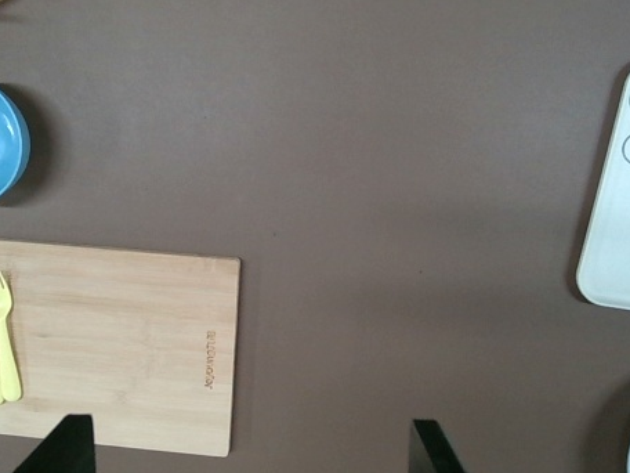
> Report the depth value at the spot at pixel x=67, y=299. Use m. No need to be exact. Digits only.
0.59
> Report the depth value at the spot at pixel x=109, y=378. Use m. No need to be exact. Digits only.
0.61
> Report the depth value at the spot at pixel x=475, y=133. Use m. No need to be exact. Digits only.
0.58
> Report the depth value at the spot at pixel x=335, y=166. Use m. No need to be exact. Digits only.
0.58
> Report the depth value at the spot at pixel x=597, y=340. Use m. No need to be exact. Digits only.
0.62
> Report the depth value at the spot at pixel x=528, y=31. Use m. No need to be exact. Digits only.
0.56
